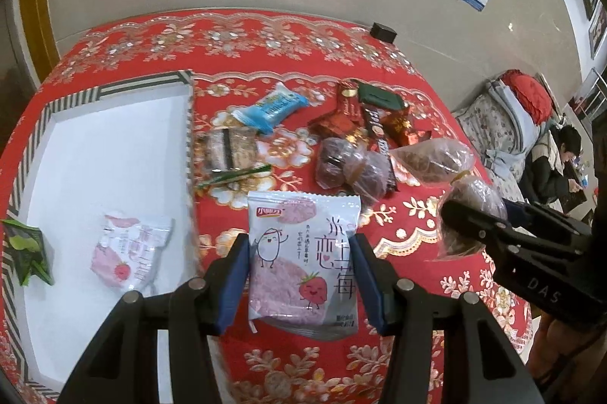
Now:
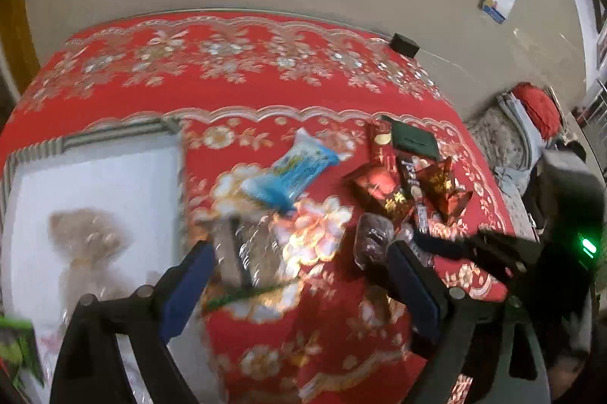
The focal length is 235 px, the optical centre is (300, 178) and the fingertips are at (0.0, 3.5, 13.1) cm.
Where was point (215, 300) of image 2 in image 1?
[205, 183]
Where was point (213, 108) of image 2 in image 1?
[215, 73]
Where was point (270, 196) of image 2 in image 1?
[252, 120]
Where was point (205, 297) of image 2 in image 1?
[198, 182]
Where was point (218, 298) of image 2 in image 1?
[207, 181]
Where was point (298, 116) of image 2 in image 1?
[280, 78]
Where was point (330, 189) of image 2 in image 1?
[301, 124]
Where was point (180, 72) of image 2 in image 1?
[189, 51]
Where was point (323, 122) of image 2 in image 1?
[299, 82]
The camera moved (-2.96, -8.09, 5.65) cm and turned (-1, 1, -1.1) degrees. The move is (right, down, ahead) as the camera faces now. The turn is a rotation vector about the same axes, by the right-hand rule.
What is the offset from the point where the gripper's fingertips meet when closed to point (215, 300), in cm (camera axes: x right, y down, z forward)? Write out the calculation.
In image 1: (205, 183)
Lens distortion: too large to triangulate
Estimated depth ≈ 13.3 cm
Right of the camera ≈ -5.6 cm
Down from the camera ≈ 8.1 cm
Offset = (right, down, depth) − fingertips = (-5.6, 8.1, 13.3) − (0.0, 3.5, 13.1) = (-5.6, 4.6, 0.2) cm
Would closing now pinch that exact spot? no
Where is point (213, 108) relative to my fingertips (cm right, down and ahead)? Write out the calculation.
In image 1: (215, 73)
Lens distortion: too large to triangulate
Estimated depth ≈ 22.8 cm
Right of the camera ≈ -9.1 cm
Down from the camera ≈ -7.4 cm
Offset = (right, down, depth) − fingertips = (-9.1, -7.4, 22.8) − (0.0, 3.5, 13.1) = (-9.1, -10.9, 9.7) cm
Would closing now pinch that exact spot? no
